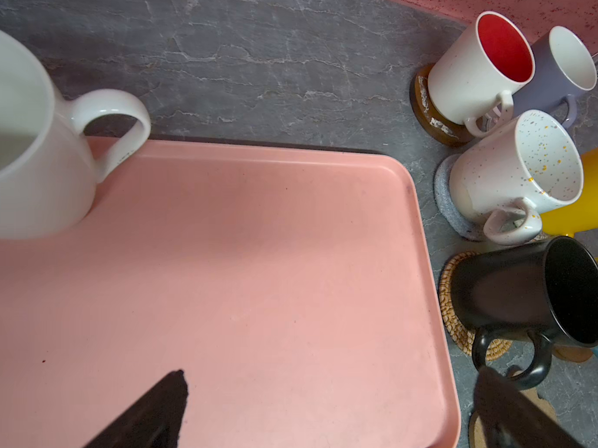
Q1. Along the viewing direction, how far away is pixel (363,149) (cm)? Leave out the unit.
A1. 31.6

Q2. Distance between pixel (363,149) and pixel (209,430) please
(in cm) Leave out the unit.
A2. 26.9

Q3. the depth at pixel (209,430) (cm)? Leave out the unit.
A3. 21.6

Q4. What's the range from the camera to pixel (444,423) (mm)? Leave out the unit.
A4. 261

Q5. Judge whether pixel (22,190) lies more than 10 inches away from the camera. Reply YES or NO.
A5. NO

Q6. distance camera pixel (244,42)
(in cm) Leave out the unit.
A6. 30.7

